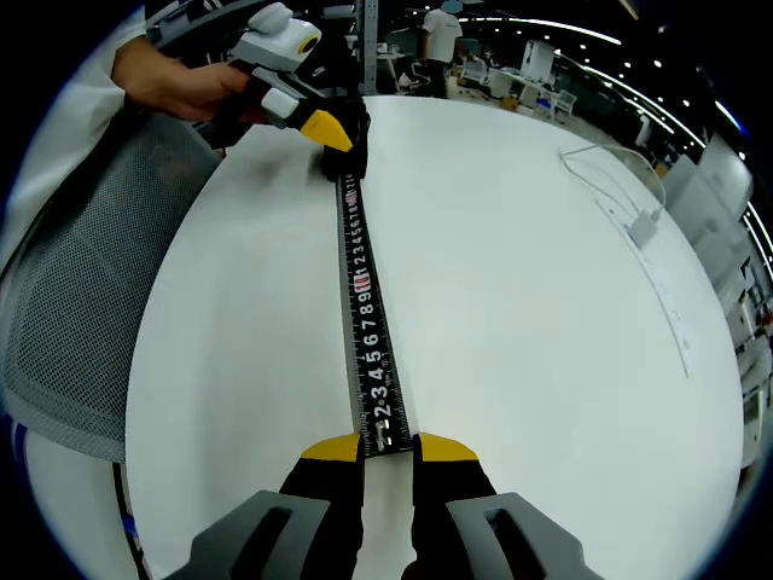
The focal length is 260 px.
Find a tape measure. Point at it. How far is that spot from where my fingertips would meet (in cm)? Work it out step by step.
Where the fingertips would meet: at (397, 424), depth ≈ 12.5 cm
Tape measure: at (375, 383), depth ≈ 13.1 cm
Forward = object depth - fingertip depth = 13.1 - 12.5 = 0.6 cm
Right of the fingertips ≈ -1.2 cm
Down from the fingertips ≈ -2.2 cm
Total distance = sqrt(forward^2 + right^2 + down^2) = sqrt(0.6^2 + (-1.2)^2 + (-2.2)^2) = 2.6 cm
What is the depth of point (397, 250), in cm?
18.8
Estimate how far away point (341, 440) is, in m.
0.094
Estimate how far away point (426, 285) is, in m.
0.174
